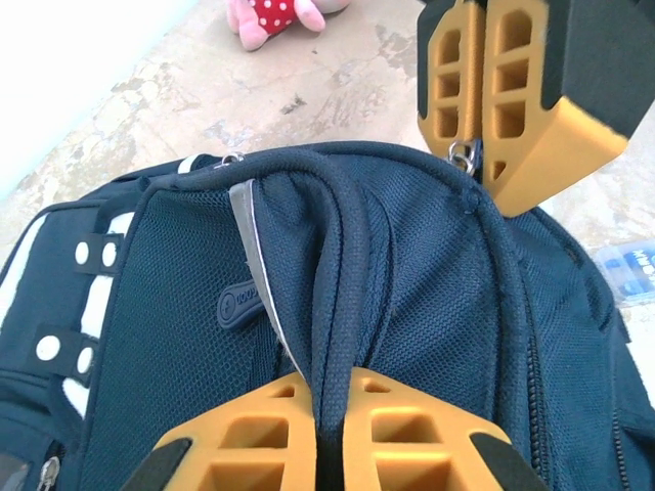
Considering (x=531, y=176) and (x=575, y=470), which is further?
(x=531, y=176)

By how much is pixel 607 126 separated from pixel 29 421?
31.5 cm

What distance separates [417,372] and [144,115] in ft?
1.645

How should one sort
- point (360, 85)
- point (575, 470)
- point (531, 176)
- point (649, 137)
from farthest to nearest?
point (360, 85) → point (649, 137) → point (531, 176) → point (575, 470)

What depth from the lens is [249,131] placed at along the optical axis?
0.441m

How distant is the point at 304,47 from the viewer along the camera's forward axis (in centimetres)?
50.7

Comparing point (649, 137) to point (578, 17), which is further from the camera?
point (649, 137)

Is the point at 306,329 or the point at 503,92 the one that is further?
the point at 503,92

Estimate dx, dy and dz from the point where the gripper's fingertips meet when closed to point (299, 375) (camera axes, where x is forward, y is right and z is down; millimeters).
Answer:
(-8, -6, -6)

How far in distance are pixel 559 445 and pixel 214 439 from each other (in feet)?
0.261

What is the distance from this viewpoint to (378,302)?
0.095 metres

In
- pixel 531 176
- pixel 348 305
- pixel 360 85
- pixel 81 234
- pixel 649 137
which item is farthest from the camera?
pixel 360 85

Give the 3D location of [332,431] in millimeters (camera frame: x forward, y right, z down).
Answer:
(67, 1, 32)

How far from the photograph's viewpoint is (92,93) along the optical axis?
0.539 metres

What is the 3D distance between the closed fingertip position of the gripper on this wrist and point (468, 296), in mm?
40

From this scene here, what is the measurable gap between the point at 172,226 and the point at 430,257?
83 mm

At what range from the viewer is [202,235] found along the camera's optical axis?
12.6cm

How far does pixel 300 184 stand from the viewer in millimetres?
98

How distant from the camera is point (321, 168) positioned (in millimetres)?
93

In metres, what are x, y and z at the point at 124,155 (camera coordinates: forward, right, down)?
(0.454, -0.228, -0.100)

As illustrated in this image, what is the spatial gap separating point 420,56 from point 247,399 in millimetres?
129

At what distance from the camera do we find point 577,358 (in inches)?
4.11

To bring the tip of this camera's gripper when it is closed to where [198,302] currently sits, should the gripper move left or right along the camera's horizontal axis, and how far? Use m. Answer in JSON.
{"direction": "left", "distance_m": 0.039}

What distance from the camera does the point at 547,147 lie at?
0.110 m

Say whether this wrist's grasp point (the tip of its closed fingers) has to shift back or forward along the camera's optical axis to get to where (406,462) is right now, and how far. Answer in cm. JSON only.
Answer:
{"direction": "back", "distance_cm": 3.5}

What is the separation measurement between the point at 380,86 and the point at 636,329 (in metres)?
0.329

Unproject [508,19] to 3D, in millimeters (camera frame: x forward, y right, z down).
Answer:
(112, 52, -63)
